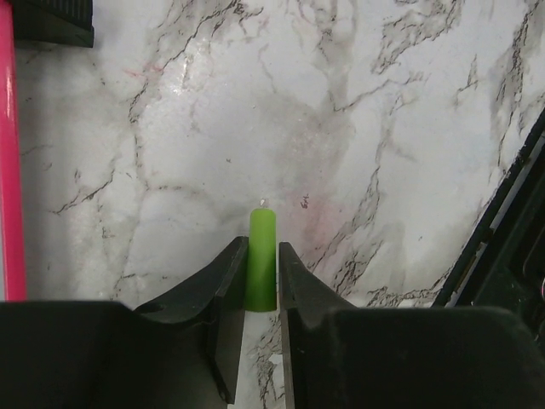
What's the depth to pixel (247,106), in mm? 159 millimetres
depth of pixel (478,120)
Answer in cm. 20.5 centimetres
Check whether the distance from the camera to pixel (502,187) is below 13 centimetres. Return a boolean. false
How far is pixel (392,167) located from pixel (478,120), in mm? 70 millimetres
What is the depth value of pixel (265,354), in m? 0.171 metres
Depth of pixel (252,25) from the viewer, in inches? 6.2 inches
